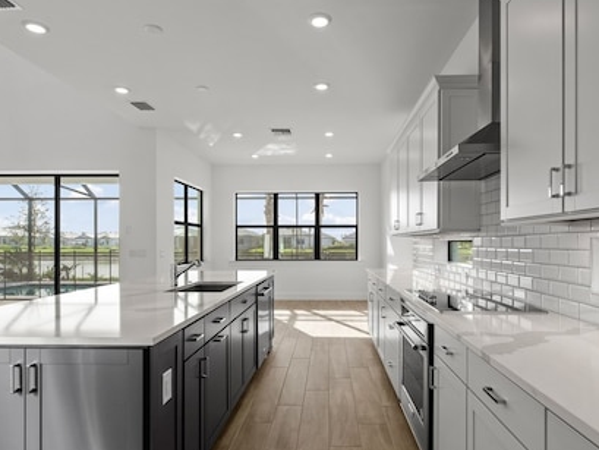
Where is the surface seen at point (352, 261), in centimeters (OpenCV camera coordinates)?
(110, 77, 824)

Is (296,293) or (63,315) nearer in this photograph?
(63,315)

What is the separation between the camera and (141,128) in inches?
236

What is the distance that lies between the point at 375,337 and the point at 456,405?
8.86 ft

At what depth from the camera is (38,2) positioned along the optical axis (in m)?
2.90

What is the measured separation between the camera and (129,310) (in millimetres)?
2194

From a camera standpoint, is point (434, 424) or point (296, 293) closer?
point (434, 424)

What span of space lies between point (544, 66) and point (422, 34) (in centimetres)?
188

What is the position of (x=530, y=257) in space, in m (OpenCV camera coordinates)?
(1.28, 0.18, 2.15)

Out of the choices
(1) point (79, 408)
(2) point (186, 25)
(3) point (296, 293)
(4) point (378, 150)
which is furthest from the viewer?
(3) point (296, 293)

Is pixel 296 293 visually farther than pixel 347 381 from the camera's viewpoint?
Yes

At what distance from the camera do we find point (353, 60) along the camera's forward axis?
3638 mm

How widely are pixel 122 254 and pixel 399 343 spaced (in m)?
4.54

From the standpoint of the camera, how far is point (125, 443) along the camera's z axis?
1.53 m

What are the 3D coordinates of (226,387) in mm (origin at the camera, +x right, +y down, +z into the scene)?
(-460, 1041, 2563)

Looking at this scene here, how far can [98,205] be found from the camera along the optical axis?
6293 millimetres

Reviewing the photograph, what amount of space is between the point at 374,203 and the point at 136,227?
4.50m

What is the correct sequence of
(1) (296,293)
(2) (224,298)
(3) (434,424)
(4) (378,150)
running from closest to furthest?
(3) (434,424), (2) (224,298), (4) (378,150), (1) (296,293)

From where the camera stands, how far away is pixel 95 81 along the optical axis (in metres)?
4.22

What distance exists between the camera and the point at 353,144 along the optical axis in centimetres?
663

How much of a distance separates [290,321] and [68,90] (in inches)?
182

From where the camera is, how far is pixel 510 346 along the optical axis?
4.26ft

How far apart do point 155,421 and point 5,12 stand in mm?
3047
